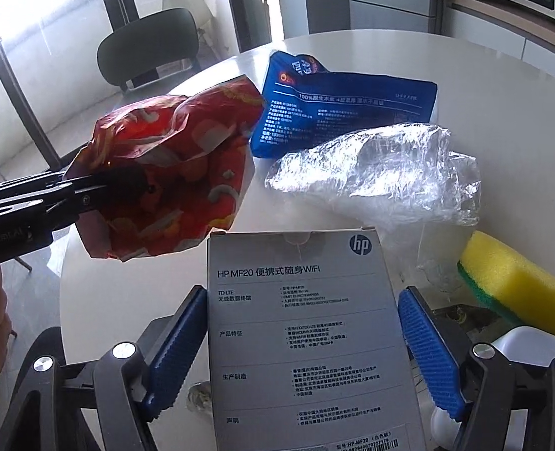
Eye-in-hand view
The distance between the camera and the flat white cardboard box located at (307, 367) comes out to 101 millimetres.
In terms of distance to the camera, between the blue plastic pouch located at (347, 111) and the yellow sponge located at (528, 292) the larger belongs to the blue plastic pouch.
The distance from the camera to the spot at pixel (297, 421) is 90 millimetres.
The spot at pixel (226, 0) lies at roughly 1633 millimetres from the camera.
The z-distance from the camera to the spot at pixel (269, 66) is 230 millimetres.
The distance between the lens and the spot at pixel (54, 290) is 1179 millimetres.
From the camera's viewpoint, the farther of the spot at pixel (159, 220) and the spot at pixel (496, 362) is the spot at pixel (159, 220).
